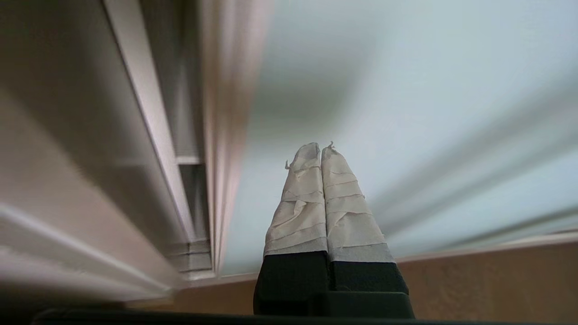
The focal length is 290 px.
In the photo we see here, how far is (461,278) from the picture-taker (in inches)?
38.63

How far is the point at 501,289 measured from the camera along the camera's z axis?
1.001m

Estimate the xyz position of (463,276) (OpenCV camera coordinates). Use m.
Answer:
(0.588, 0.370, 0.987)

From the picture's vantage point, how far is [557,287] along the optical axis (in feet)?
3.511

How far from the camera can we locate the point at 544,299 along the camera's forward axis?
40.62 inches

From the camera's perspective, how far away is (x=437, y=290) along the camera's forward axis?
3.090 ft

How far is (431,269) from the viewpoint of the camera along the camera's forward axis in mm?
969

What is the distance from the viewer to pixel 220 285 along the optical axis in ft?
2.609

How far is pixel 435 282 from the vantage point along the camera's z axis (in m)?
0.951

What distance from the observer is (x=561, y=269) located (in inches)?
43.76
